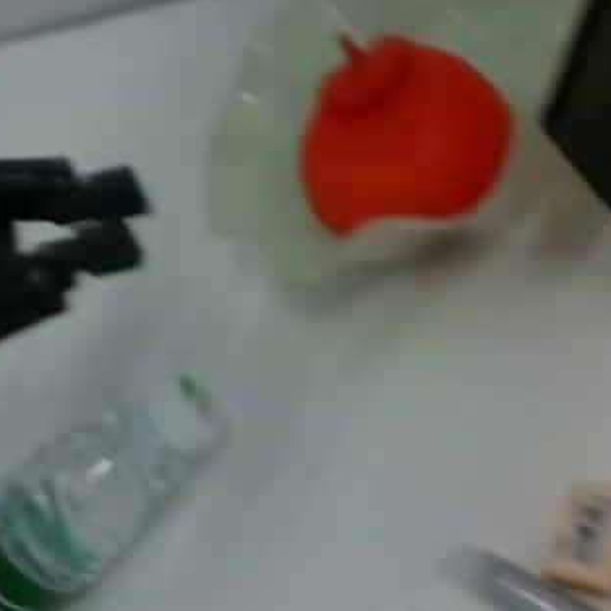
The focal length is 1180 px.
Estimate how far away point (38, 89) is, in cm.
87.9
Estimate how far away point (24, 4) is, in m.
0.917
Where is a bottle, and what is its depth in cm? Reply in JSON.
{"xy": [38, 541], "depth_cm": 48.4}
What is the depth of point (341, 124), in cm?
48.0
